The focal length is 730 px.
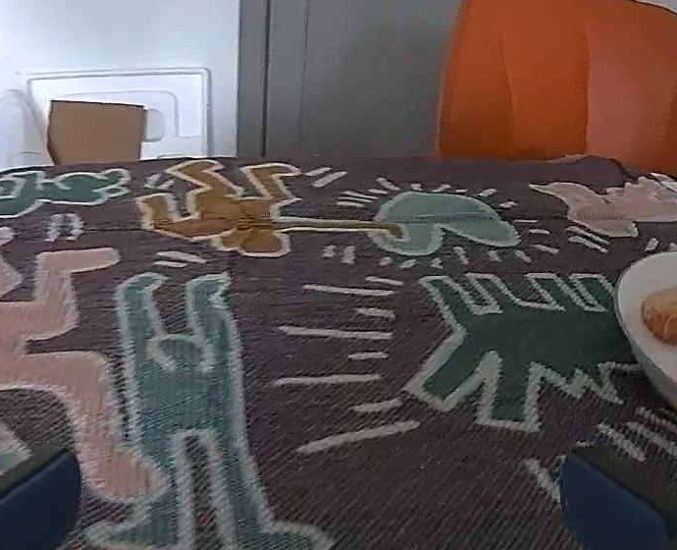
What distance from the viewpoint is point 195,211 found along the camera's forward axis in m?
0.541

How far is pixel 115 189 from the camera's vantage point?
22.78 inches

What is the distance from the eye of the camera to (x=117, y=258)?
47.4 centimetres

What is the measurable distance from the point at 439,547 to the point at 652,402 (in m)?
0.163

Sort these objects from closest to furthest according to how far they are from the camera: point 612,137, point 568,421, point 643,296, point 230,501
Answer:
point 230,501
point 568,421
point 643,296
point 612,137

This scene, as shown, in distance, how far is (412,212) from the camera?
1.840 feet

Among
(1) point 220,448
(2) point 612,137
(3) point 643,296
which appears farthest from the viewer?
(2) point 612,137

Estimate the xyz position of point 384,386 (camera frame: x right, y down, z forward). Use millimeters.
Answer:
(24, 58, 375)

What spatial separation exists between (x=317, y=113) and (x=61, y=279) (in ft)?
4.840

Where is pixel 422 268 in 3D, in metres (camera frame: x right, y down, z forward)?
(0.056, -0.004, 0.490)

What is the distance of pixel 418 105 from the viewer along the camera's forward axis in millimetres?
1894

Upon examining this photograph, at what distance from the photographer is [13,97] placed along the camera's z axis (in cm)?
155.6

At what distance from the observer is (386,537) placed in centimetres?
28.6

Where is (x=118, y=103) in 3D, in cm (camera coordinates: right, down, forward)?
(-54.7, -42.7, 173.1)

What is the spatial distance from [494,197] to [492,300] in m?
0.153

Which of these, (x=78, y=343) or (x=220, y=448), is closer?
(x=220, y=448)

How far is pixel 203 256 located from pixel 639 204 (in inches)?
15.12

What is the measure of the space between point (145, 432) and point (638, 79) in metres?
0.870

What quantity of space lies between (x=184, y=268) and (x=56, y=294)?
84 millimetres

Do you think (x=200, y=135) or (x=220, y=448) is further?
(x=200, y=135)

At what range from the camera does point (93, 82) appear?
67.00 inches

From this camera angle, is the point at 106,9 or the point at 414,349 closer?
the point at 414,349

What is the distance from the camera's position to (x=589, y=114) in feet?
3.137
